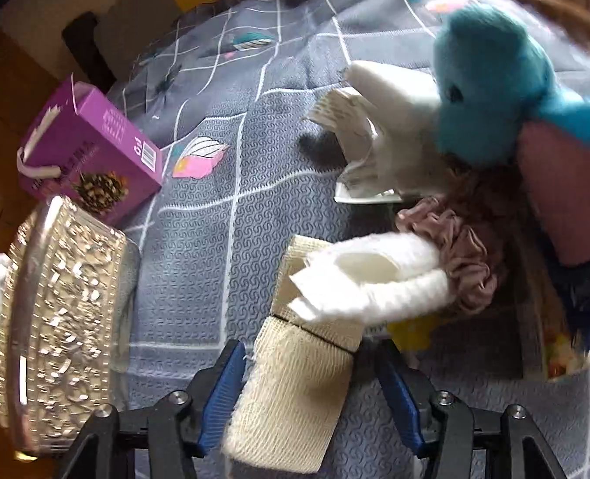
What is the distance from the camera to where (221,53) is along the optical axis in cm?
37.2

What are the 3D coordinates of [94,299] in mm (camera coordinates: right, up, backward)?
(-137, -35, -141)

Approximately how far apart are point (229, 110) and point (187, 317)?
204 millimetres

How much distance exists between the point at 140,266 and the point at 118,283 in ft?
0.099

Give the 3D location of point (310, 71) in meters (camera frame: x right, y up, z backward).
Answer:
(0.013, 0.169, -0.230)

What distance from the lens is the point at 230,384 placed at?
0.087 metres

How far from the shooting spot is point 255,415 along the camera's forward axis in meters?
0.086

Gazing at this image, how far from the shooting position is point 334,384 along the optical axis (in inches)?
3.88

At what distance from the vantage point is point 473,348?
0.317ft

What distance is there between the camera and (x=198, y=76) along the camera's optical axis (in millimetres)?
351

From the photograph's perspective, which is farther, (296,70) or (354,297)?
(296,70)

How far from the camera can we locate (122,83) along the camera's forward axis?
1.654 ft

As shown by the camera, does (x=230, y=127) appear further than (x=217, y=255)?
Yes

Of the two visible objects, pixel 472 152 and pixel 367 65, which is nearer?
pixel 472 152

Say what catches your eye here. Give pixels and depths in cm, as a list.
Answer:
- cream cloth [297, 393]: 9.4 cm

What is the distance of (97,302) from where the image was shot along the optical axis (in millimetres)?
143

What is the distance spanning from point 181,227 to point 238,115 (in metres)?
0.122

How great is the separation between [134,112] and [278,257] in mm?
456
